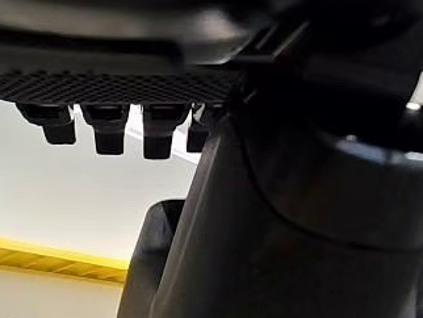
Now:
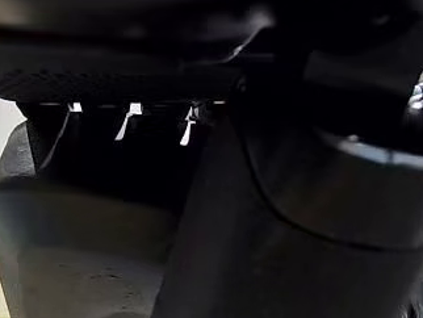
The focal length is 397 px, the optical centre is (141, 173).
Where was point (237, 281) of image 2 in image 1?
on the gripper
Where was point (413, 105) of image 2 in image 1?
on the gripper
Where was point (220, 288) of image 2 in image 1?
on the gripper
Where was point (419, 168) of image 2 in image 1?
on the gripper
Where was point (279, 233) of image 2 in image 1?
on the gripper
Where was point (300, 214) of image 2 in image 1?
on the gripper
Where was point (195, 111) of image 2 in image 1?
on the gripper
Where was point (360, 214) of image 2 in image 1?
on the gripper
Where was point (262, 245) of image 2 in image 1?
on the gripper
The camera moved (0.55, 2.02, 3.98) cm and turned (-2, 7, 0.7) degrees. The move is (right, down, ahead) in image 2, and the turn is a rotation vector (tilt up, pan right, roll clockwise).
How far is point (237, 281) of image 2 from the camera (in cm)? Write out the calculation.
Same point in image 1: it moves with the camera, so can't triangulate
Estimated depth ~ 7.3 cm
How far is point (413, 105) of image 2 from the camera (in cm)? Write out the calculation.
Same point in image 1: it moves with the camera, so can't triangulate
Estimated depth ~ 6.6 cm
